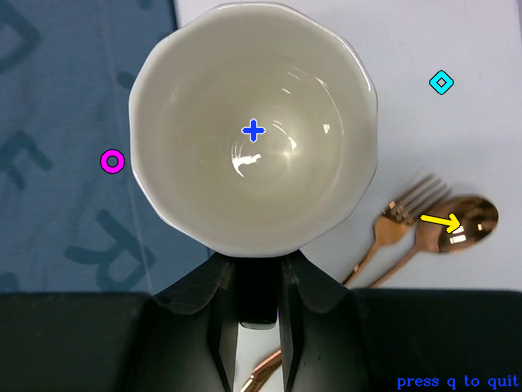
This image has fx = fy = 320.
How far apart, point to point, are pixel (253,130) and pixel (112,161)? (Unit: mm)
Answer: 142 mm or so.
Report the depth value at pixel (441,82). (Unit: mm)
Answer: It's roughly 232 mm from the lens.
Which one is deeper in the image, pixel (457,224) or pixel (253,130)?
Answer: I think pixel (457,224).
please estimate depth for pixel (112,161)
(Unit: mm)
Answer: Close to 227 mm.
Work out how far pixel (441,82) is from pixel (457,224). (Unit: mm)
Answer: Close to 104 mm.
